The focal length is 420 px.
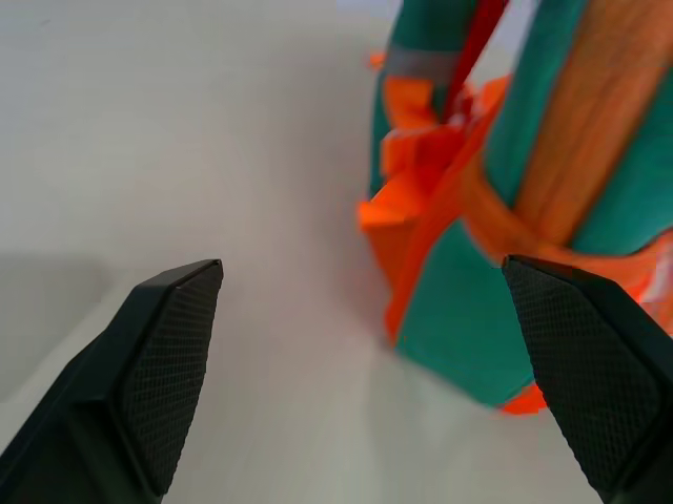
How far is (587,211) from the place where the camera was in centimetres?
9.8

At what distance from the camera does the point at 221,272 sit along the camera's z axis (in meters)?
0.104

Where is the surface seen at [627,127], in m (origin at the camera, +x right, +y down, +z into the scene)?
(0.060, -0.025, 0.083)

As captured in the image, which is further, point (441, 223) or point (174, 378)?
point (441, 223)

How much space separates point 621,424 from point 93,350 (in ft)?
0.265

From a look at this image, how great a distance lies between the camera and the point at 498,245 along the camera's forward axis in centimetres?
10.5

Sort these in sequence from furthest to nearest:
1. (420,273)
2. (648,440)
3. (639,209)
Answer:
(420,273)
(639,209)
(648,440)

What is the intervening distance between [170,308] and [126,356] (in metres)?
0.013

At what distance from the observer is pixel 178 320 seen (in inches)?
2.92

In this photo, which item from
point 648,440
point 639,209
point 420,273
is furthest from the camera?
point 420,273

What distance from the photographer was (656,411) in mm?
56

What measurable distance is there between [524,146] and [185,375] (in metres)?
0.090

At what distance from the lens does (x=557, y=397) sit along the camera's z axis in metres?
0.078

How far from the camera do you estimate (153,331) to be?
65mm

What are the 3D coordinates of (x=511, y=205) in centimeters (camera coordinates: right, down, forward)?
(4.6, -1.2, 10.4)

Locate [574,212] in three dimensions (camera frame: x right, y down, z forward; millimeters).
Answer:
(59, -9, 99)

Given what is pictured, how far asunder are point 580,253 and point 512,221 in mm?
18

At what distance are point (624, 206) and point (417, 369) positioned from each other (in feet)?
0.338

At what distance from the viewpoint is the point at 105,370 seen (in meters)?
0.058

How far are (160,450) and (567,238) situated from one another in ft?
0.319

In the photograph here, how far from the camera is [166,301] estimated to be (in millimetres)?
71

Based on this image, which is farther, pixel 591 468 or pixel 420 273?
pixel 420 273

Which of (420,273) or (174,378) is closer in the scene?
(174,378)
